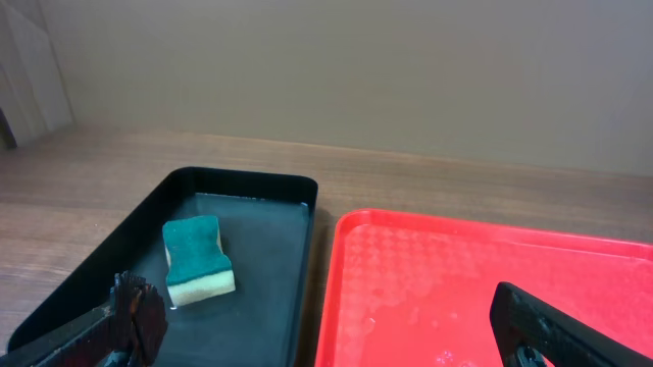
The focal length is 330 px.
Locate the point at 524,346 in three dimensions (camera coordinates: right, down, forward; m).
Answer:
(0.048, 0.040, 0.080)

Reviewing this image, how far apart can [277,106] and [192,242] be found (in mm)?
343

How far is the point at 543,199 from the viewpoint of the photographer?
1.633 feet

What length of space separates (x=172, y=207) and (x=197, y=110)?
27.0 centimetres

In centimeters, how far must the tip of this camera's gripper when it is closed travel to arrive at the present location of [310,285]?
23.6

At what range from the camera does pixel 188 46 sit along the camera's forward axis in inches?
21.81

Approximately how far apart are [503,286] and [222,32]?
57.0cm

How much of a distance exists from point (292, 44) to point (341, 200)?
27.4 cm

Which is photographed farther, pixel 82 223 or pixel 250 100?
pixel 250 100

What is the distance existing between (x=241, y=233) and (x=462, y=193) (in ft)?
1.07

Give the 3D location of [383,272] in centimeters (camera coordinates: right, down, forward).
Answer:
(5.8, 9.0, 33.9)

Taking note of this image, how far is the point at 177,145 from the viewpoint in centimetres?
58.1

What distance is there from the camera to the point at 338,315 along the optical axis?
0.29 metres

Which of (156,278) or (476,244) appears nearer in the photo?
(156,278)

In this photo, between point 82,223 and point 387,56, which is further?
point 387,56

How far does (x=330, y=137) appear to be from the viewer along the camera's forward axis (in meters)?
0.61

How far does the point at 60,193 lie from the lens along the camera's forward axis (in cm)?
43.0

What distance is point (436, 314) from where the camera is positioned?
298 mm

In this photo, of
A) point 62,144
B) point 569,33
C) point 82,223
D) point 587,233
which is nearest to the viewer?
point 82,223

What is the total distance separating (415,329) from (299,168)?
1.033 ft

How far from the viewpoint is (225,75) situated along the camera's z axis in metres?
0.57

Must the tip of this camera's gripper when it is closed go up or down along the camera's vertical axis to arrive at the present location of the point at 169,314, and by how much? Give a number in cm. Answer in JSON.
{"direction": "down", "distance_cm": 7.6}

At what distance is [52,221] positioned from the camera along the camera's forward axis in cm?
37.9

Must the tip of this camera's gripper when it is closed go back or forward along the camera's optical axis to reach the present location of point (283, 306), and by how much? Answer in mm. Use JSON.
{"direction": "forward", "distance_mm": 199}

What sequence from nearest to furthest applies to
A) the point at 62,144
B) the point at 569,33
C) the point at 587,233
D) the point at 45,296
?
the point at 45,296, the point at 587,233, the point at 569,33, the point at 62,144

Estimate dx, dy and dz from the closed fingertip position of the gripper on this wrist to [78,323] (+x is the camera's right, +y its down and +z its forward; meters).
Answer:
(-0.054, -0.003, -0.023)

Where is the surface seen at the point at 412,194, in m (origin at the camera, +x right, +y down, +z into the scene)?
(0.126, 0.014, 0.487)
